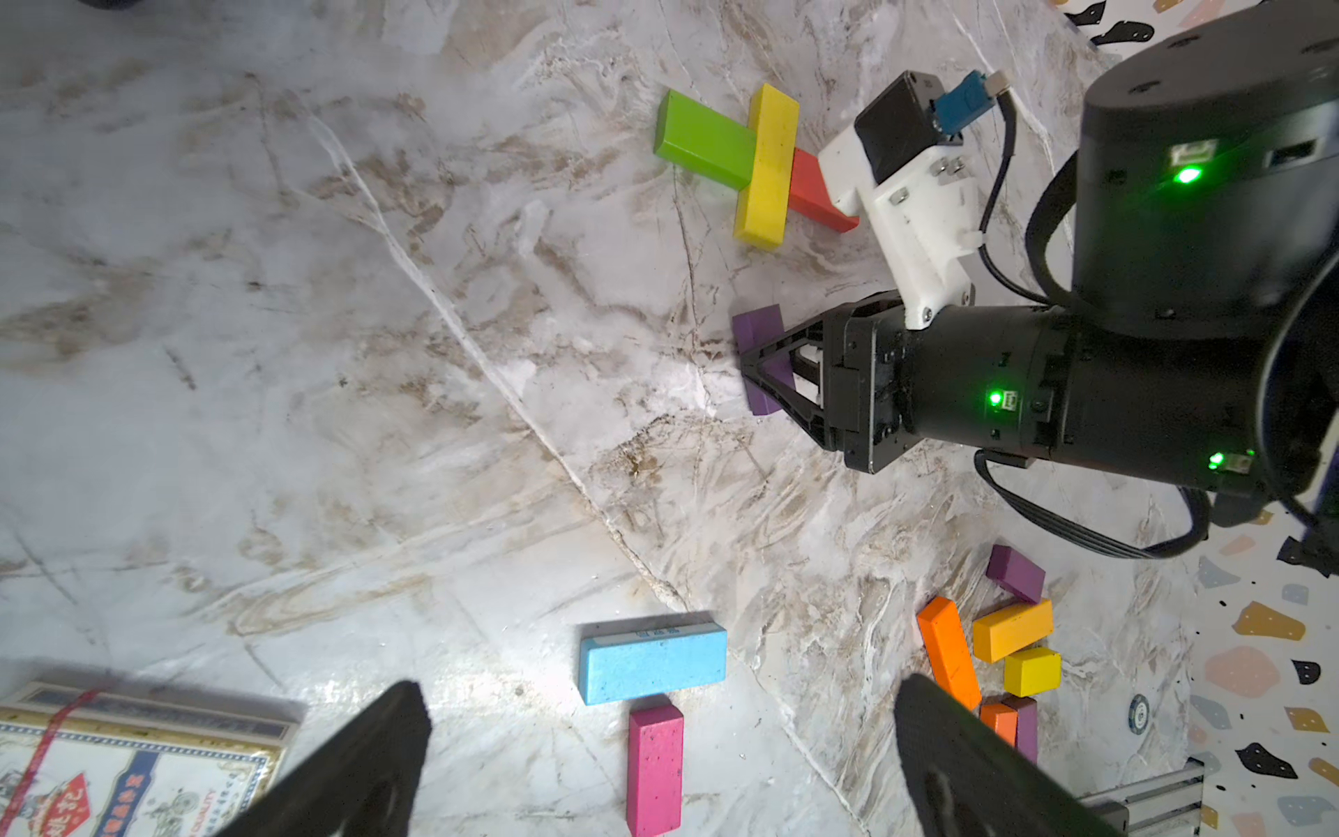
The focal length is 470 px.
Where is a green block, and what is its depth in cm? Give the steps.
Position in the image: (704, 141)
Edges: (658, 119), (753, 166)
Apparent size = √((753 − 658)² + (166 − 119)²) = 106 px
True size ≈ 6.3 cm
Depth = focal length × true size / apparent size = 470 × 6.3 / 106 = 27.9 cm
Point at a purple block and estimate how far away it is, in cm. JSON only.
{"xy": [1011, 570], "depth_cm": 39.7}
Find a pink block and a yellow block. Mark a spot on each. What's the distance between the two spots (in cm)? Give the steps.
Pink block: at (653, 725), depth ≈ 25.9 cm
Yellow block: at (774, 111), depth ≈ 29.4 cm
Gap in the image plane ≈ 34.7 cm
Depth gap = 29.4 − 25.9 = 3.5 cm
Straight-line distance = √(gap in the image plane² + depth gap²) = √(34.7² + 3.5²) = 34.9 cm
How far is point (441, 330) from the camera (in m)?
0.229
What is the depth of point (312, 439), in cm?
20.8
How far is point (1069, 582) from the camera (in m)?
0.462
